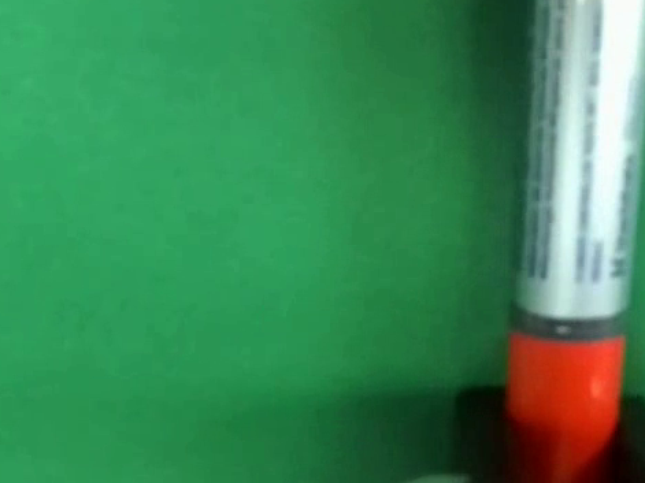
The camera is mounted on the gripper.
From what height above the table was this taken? 6.0 inches.
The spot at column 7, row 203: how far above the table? 0.0 inches.
